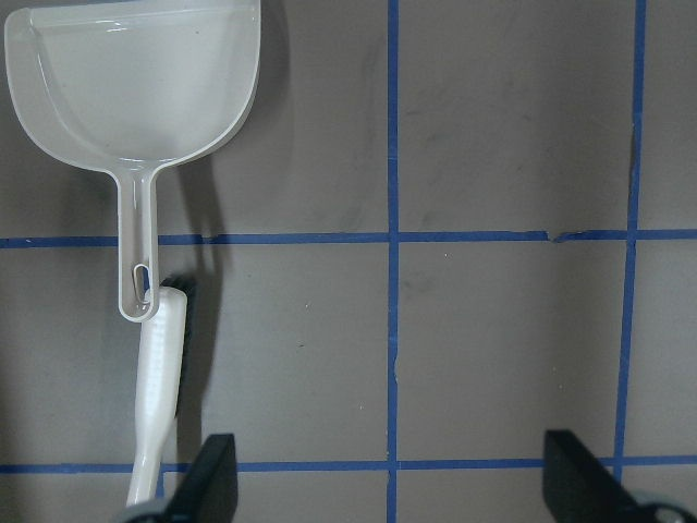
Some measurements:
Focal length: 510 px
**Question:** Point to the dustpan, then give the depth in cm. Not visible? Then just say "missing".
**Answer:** <131, 87>, 48 centimetres

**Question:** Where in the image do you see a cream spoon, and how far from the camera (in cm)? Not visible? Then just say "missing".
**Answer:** missing

